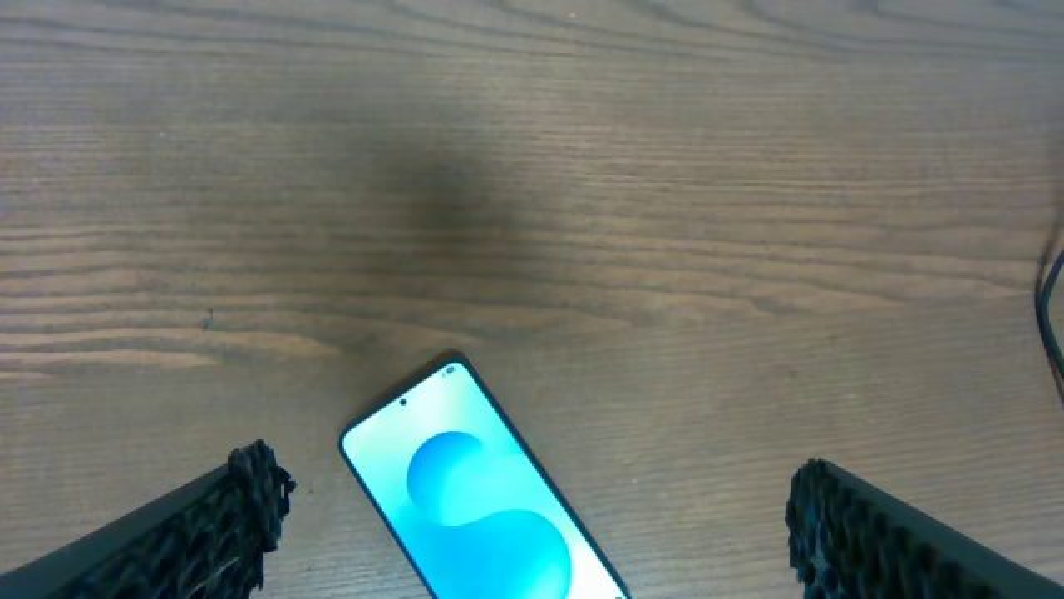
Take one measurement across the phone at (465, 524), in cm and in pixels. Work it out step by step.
Actual span ≈ 7.4 cm
Endpoints: (411, 562), (542, 471)
Span in pixels = sqrt((542 - 411)^2 + (562 - 471)^2) = 160 px
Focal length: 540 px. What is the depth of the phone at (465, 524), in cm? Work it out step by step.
Distance from the camera = focal length * actual span / span in pixels = 540 * 7.4 / 160 = 25.0 cm
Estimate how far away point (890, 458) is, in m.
0.312
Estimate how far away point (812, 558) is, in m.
0.091
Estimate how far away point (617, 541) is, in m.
0.275
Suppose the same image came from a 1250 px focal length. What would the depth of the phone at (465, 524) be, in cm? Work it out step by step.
Distance from the camera = focal length * actual span / span in pixels = 1250 * 7.4 / 160 = 57.8 cm
